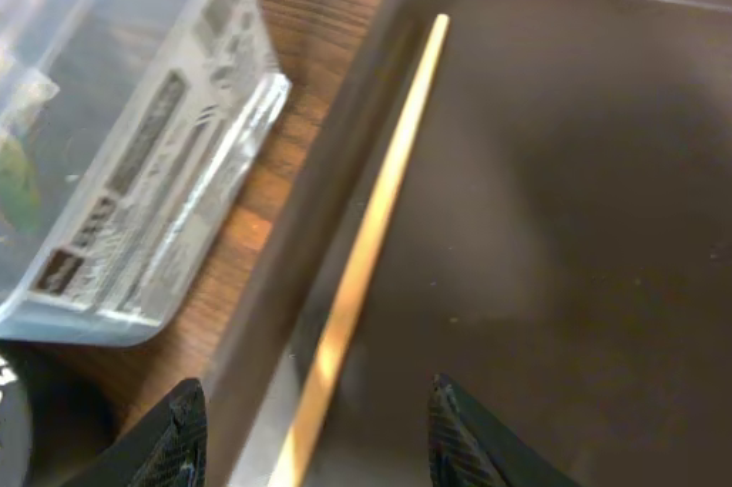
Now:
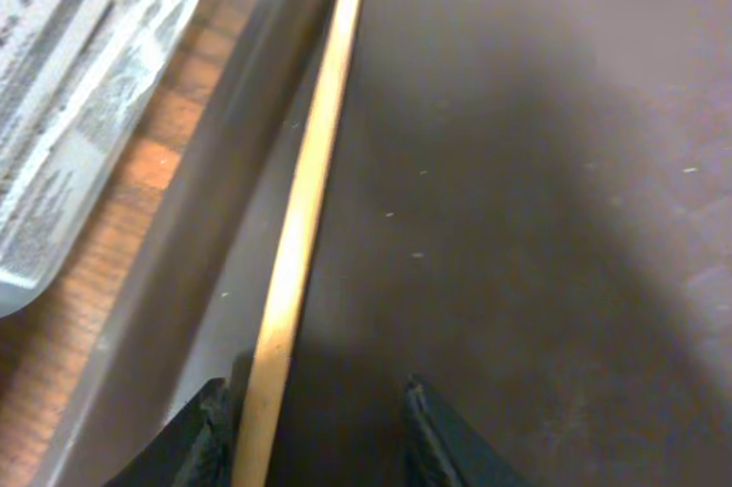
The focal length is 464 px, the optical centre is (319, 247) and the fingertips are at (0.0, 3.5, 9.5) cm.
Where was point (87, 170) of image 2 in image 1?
[199, 239]
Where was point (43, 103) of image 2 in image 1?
[174, 202]
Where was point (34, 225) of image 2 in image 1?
[163, 284]
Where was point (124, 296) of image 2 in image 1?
[227, 335]
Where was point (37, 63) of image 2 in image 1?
[173, 178]
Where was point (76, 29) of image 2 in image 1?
[198, 147]
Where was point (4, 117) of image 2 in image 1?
[151, 218]
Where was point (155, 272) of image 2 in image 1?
[250, 319]
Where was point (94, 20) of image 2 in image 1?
[210, 137]
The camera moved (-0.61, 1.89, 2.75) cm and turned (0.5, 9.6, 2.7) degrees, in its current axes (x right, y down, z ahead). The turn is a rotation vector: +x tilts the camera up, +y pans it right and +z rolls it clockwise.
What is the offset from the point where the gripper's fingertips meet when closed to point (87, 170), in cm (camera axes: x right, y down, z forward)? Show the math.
Match in image 1: (199, 239)
Lens distortion: small
Corrected for the turn = (199, 239) rotated by (-0.5, -9.6, -2.7) degrees = (111, 251)
Shift in y = 251 - 170 = 81 px
Pixels from centre = 251 - 247 = 4 px
Depth = (focal length * move down - pixels from centre * move ahead) / shift = (464 * 1.89 - 4 * 2.75) / 81 = (876.96 - 11) / 81 = 865.96 / 81 = 10.7 cm
Right of the camera = (x - centre x) * depth / focal length = (87 - 319) * 10.7 / 464 = -5.3 cm
Down from the camera = (y - centre y) * depth / focal length = (170 - 247) * 10.7 / 464 = -1.8 cm
Offset = (right, down, depth) - fingertips = (-5.3, -1.8, 10.7) - (0.0, 3.5, 9.5) = (-5.3, -5.3, 1.2) cm
Is that point where the fingertips would close? no
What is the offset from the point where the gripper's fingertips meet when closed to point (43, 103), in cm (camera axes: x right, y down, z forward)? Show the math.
Match in image 1: (174, 202)
Lens distortion: small
Corrected for the turn = (174, 202) rotated by (-0.5, -9.6, -2.7) degrees = (81, 212)
Shift in y = 212 - 103 = 109 px
Pixels from centre = 212 - 247 = -35 px
Depth = (focal length * move down - pixels from centre * move ahead) / shift = (464 * 1.89 - (-35) * 2.75) / 109 = (876.96 - (-96.25)) / 109 = 973.21 / 109 = 8.9 cm
Right of the camera = (x - centre x) * depth / focal length = (43 - 319) * 8.9 / 464 = -5.3 cm
Down from the camera = (y - centre y) * depth / focal length = (103 - 247) * 8.9 / 464 = -2.8 cm
Offset = (right, down, depth) - fingertips = (-5.3, -2.8, 8.9) - (0.0, 3.5, 9.5) = (-5.3, -6.3, -0.6) cm
Is that point where the fingertips would close? no
